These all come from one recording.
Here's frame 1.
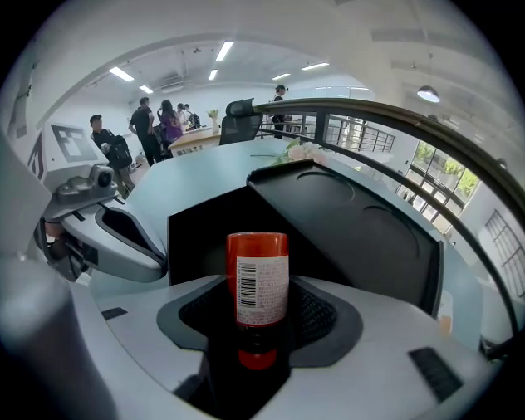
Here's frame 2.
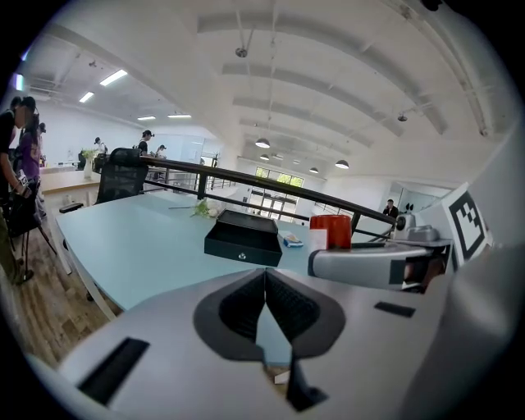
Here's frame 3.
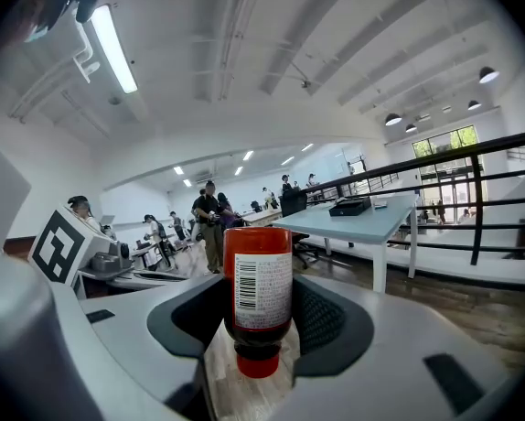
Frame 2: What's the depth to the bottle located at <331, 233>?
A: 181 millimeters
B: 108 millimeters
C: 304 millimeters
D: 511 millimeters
B
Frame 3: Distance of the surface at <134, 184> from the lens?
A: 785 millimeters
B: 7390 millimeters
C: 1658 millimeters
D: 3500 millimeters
D
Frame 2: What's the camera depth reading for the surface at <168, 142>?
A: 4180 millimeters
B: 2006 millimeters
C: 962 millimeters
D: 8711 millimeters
A
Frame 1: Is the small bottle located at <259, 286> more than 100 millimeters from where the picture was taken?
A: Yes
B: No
B
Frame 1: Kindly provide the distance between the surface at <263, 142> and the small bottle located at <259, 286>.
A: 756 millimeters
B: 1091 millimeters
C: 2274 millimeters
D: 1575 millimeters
A
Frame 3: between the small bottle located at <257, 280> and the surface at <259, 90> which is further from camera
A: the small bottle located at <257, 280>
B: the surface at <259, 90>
B
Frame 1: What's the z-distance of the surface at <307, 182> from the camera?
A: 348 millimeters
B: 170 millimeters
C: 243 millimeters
B
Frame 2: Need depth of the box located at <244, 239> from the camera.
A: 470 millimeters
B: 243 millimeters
A
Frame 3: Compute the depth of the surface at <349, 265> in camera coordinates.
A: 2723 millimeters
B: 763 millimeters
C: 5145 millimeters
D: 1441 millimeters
D
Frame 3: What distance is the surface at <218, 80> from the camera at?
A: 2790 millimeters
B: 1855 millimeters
B
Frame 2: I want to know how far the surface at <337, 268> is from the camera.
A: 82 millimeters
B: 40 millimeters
A
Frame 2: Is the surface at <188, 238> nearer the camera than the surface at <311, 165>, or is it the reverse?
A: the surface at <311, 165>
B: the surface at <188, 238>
B
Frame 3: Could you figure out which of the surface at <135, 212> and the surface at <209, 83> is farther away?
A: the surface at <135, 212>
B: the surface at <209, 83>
A
